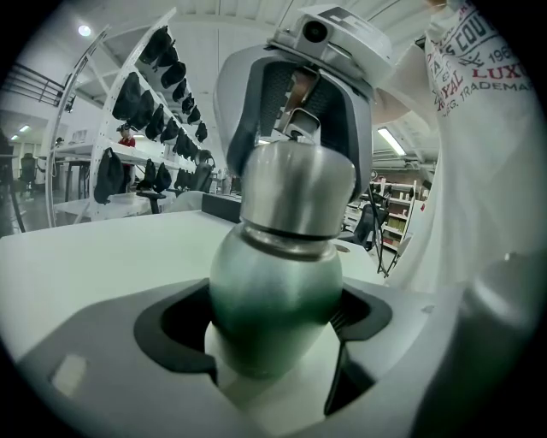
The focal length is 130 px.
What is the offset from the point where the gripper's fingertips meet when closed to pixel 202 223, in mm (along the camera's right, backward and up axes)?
(-207, -238, 29)

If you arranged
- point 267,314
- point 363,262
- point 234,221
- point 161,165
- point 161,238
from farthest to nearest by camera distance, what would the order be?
point 161,165 → point 234,221 → point 363,262 → point 161,238 → point 267,314

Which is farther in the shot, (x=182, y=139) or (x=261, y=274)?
(x=182, y=139)

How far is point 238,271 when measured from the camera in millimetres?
71

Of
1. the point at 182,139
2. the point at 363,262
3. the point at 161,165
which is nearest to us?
the point at 363,262

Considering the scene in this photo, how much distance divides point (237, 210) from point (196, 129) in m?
2.073

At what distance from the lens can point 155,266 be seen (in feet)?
0.458

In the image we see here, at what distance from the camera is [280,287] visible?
0.066m

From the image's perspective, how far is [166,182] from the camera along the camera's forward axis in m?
0.954

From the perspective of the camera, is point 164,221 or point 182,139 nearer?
point 164,221

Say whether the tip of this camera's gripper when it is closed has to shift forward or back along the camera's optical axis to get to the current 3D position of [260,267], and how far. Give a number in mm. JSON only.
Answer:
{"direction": "back", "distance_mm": 42}

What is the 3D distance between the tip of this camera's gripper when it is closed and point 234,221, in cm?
33.3

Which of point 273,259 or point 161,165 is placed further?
point 161,165

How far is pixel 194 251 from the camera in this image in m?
0.207

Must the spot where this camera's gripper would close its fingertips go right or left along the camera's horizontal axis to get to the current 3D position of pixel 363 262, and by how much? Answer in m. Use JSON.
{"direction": "right", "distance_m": 0.234}

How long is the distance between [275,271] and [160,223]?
36.0 cm

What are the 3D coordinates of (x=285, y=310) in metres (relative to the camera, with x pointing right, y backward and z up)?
(0.008, -0.065, -0.056)

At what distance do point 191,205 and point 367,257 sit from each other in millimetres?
1091

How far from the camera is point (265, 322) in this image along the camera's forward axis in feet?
0.215

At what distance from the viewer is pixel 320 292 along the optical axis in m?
0.072

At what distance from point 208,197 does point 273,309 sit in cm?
46.9

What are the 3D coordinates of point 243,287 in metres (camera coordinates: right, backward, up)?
(-0.016, -0.069, -0.042)

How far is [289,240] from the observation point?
0.230ft

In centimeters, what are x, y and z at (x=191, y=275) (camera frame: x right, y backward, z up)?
(-10.7, -14.8, -8.1)

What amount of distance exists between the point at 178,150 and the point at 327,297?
5.643 feet

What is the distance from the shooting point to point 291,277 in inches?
2.63

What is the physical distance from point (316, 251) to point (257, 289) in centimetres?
4.1
